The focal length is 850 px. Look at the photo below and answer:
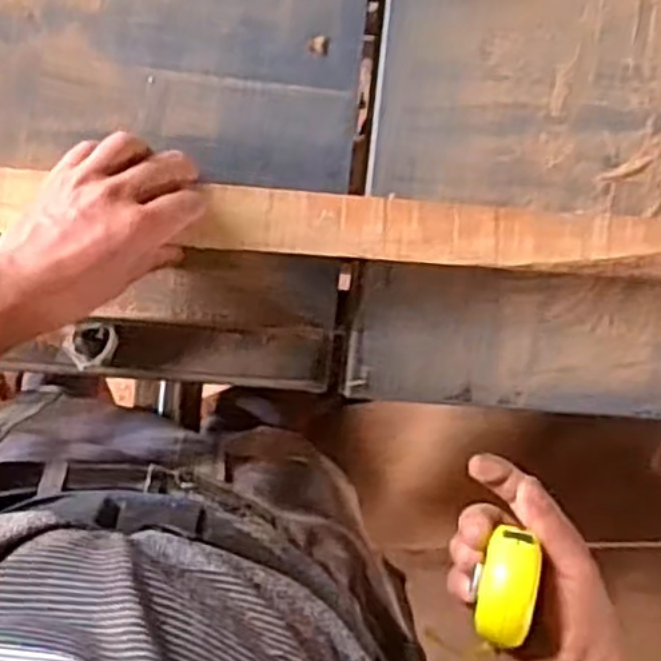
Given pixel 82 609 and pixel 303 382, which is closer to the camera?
pixel 82 609

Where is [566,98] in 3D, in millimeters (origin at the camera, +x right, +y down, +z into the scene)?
(168, -168, 631)

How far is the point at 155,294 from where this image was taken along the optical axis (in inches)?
22.80

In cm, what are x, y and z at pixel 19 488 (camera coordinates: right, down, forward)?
(-16.8, 8.4, 44.2)

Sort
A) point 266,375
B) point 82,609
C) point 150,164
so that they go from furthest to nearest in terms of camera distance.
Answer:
point 266,375, point 150,164, point 82,609

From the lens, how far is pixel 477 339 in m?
0.635

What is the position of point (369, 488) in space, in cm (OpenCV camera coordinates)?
(5.3, 23.1, 126.2)

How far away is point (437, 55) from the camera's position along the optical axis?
60.3cm

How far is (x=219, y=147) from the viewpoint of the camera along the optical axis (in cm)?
57.7

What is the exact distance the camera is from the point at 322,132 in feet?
1.943

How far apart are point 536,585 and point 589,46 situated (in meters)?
0.380

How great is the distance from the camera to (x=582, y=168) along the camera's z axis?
2.100 ft

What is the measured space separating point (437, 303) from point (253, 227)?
150 mm

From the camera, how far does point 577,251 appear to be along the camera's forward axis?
2.012ft

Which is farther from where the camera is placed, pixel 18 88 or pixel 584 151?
pixel 584 151

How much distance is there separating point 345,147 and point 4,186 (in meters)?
0.233

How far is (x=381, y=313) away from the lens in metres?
0.616

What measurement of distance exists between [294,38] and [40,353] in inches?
10.93

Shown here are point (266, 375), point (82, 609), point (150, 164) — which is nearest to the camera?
point (82, 609)

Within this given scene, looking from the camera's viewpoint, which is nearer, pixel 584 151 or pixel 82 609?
pixel 82 609

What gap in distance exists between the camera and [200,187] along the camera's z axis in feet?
1.804

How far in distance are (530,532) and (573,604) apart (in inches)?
1.89

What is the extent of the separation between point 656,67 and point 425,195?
197 mm
